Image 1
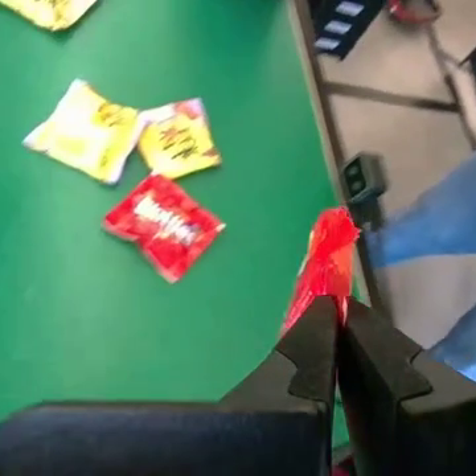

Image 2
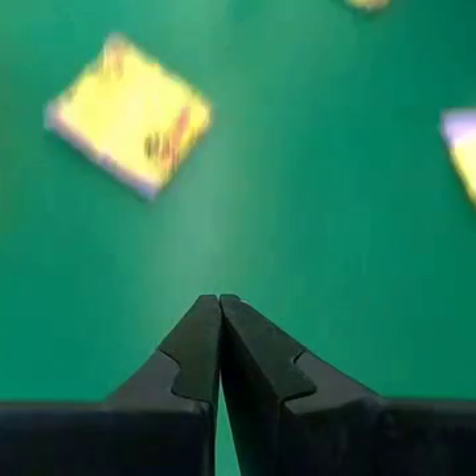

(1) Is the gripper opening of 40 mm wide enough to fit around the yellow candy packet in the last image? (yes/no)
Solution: no
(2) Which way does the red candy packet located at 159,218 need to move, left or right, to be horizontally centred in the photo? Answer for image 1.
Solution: right
